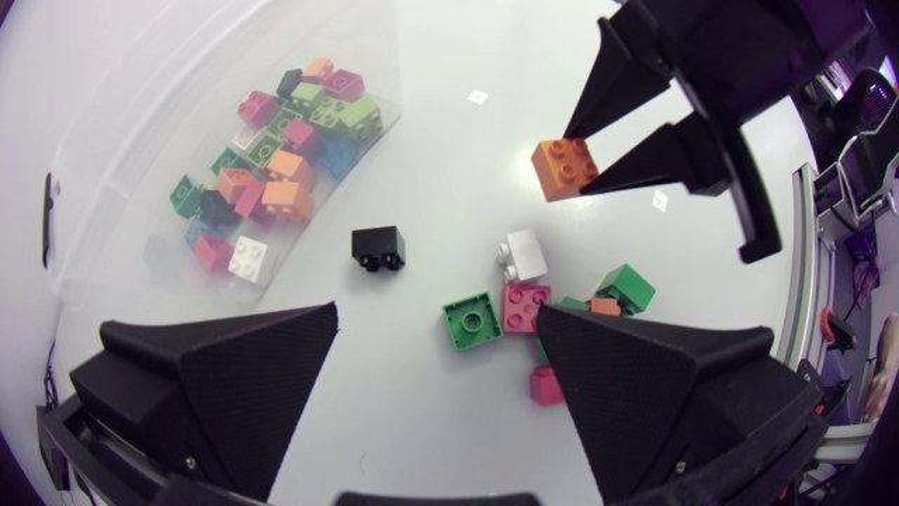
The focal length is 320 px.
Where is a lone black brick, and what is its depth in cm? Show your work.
Pixel: (378, 249)
Endpoints: (351, 251), (403, 247)
Size in the image = √((403 - 351)² + (251 - 247)²) = 52 px
Physical size ≈ 3.5 cm
Depth = focal length · physical size / size in the image = 320 · 3.5 / 52 = 21.5 cm
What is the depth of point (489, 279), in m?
0.224
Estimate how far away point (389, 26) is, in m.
0.186
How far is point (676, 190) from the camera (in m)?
0.235
